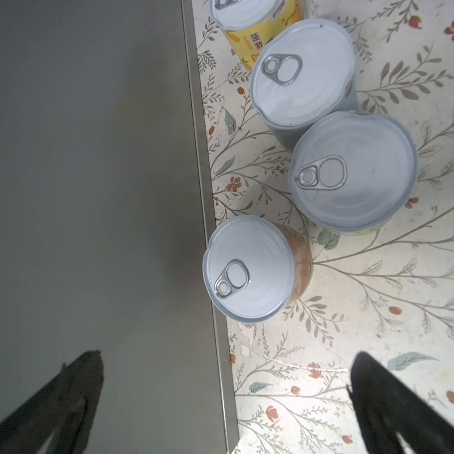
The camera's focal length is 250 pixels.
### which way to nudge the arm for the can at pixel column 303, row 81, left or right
Right.

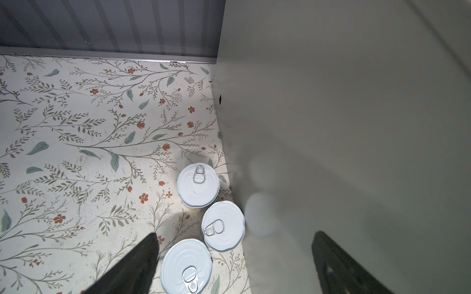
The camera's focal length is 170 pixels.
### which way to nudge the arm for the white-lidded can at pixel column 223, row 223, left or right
Left.

